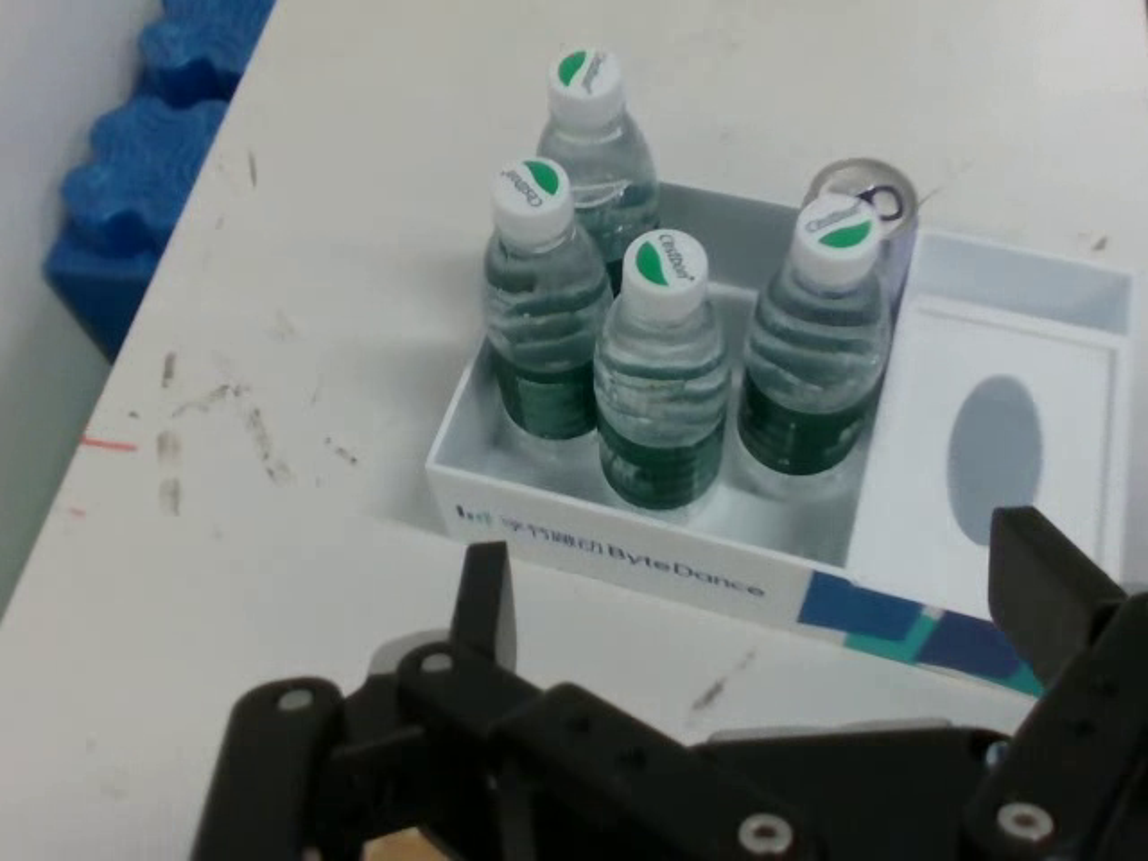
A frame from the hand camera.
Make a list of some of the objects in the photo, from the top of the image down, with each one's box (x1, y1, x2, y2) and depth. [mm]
blue foam block: [138, 0, 274, 106]; 860 mm
clear plastic water bottle: [538, 48, 658, 294]; 470 mm
blue foam block: [63, 97, 226, 257]; 804 mm
clear plastic water bottle: [484, 158, 612, 441]; 458 mm
metal beverage can: [804, 158, 918, 316]; 486 mm
white cardboard box: [427, 185, 1134, 691]; 504 mm
clear plastic water bottle: [739, 194, 891, 499]; 441 mm
blue foam block: [45, 226, 160, 361]; 801 mm
clear plastic water bottle: [596, 230, 730, 511]; 430 mm

